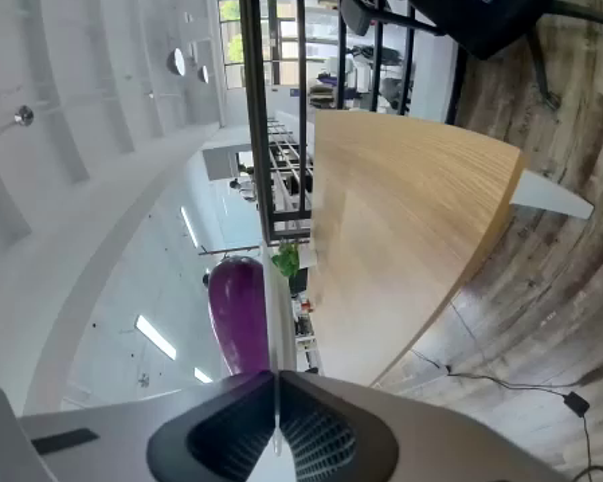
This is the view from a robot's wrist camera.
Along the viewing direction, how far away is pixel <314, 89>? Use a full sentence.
Looking through the camera, pixel <314, 89> is about 6.20m away.

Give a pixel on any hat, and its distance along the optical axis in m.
I don't see any hat in this image.

